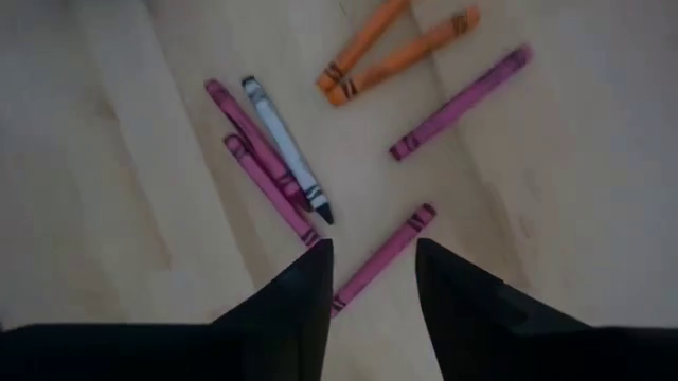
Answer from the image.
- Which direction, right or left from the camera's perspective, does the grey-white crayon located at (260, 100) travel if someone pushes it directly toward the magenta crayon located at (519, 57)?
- right
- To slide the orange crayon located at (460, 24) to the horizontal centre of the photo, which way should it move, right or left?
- left
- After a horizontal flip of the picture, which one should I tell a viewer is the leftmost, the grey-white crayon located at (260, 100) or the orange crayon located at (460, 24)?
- the orange crayon
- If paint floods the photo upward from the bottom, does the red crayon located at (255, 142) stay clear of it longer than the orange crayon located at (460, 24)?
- no
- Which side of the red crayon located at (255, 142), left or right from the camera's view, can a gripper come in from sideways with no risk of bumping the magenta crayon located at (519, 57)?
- left
